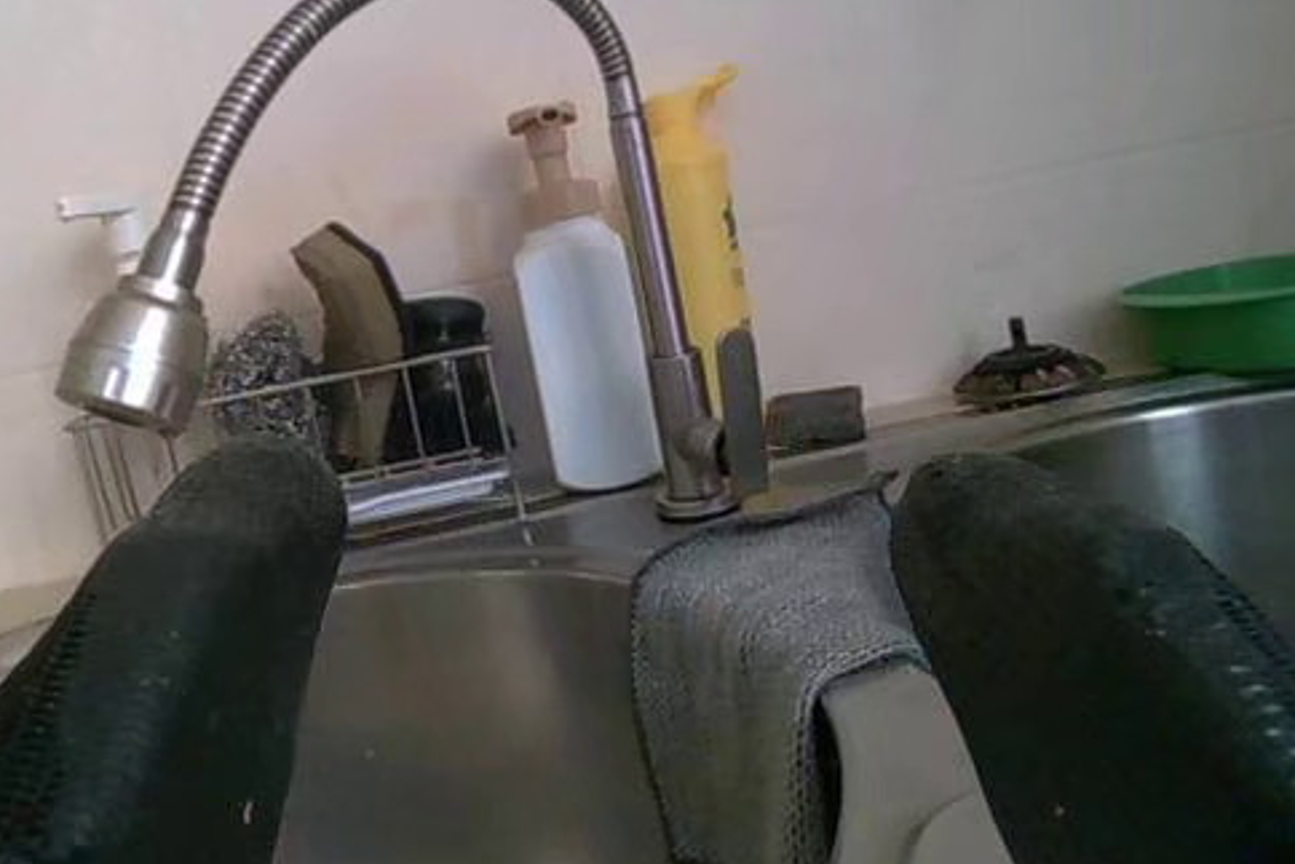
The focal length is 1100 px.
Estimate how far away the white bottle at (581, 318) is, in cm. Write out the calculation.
Real size ≈ 19.4 cm
Opposite edges: (542, 108), (613, 487)
Size in the image = √((613 − 542)² + (487 − 108)²) = 386 px
Distance from the camera = focal length × real size ÷ size in the image = 1100 × 19.4 ÷ 386 = 55.3 cm
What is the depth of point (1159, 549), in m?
0.072
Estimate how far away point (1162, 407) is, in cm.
54.5
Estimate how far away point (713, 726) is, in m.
0.389
